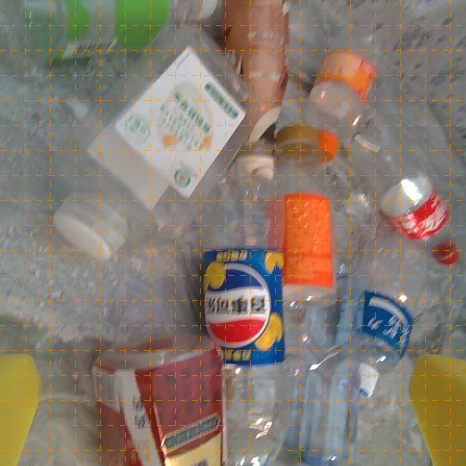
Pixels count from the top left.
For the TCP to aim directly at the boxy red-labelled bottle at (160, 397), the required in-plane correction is 0.03 metres left and 0.09 metres down.
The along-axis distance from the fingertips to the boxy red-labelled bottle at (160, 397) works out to 0.07 metres.
